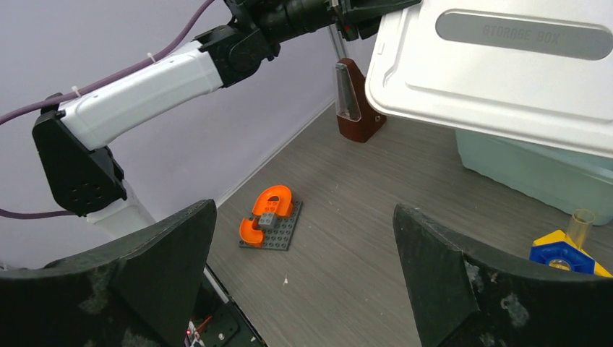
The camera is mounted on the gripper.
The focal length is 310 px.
[request] Which is the closer of the two, pixel x=66, y=147 or pixel x=133, y=157?
[reply] pixel x=66, y=147
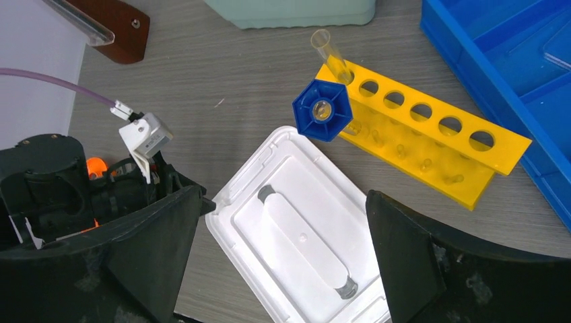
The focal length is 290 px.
[request] Which is the closer of the two, pixel x=549, y=142 or pixel x=292, y=285?
[reply] pixel x=549, y=142
